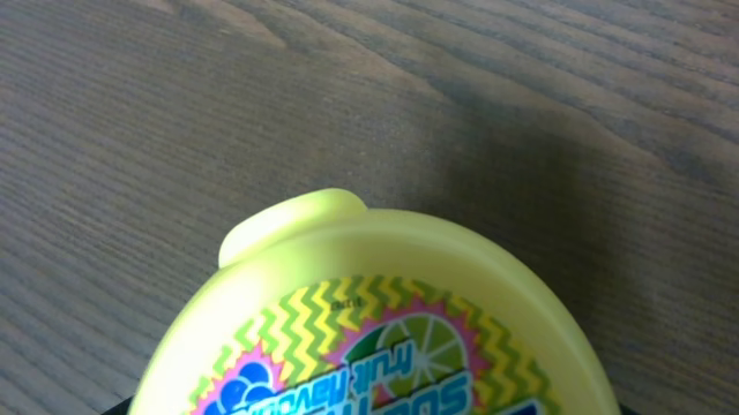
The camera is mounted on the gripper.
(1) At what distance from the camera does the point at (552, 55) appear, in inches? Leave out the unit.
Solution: 6.2
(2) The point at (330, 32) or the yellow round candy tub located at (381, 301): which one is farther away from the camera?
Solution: point at (330, 32)
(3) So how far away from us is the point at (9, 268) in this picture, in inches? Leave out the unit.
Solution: 5.4
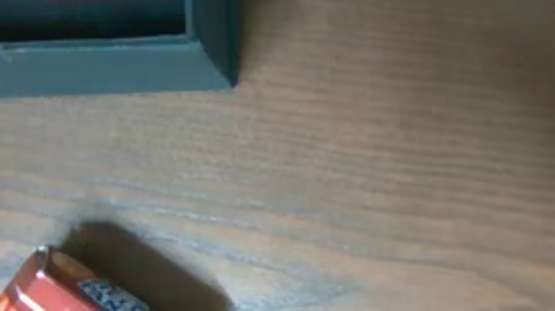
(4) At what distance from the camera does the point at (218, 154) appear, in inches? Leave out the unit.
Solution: 11.1
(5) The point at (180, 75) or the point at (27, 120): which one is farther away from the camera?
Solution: point at (27, 120)
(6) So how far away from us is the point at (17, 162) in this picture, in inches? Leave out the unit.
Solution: 11.4
